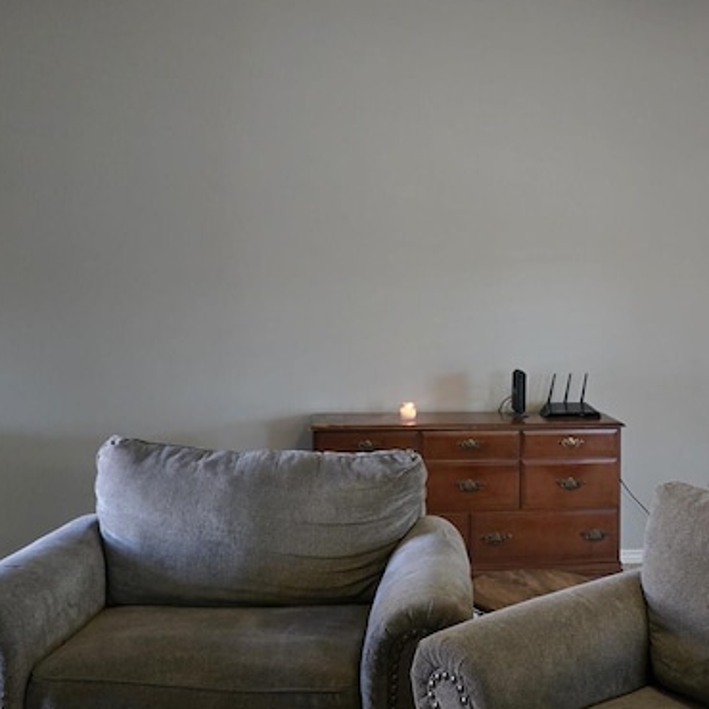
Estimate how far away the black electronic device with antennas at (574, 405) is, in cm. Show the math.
Opposite edges: (539, 413), (600, 413)
Actual size ≈ 27.9 cm
Size in the image = 600 - 539 = 61 px
Focal length ≈ 1100 px
Depth = focal length × actual size / size in the image = 1100 × 27.9 / 61 = 503.1 cm
